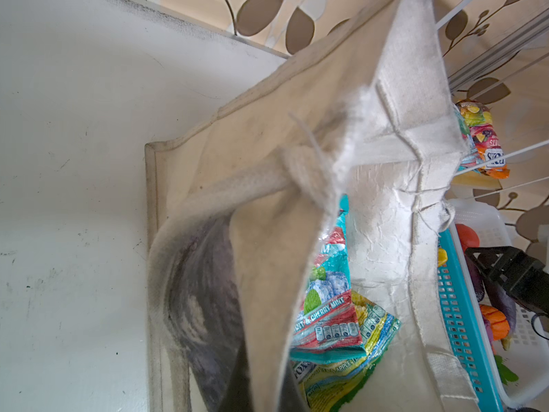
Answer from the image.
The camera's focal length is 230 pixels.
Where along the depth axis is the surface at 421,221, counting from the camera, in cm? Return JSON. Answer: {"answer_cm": 24.6}
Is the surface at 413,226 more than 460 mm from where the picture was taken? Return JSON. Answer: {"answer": false}
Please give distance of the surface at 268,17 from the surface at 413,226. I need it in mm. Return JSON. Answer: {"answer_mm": 474}
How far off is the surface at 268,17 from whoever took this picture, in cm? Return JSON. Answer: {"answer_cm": 47.4}
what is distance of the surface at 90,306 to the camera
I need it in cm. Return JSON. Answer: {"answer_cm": 24.2}
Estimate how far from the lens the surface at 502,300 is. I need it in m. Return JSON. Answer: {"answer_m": 0.551}
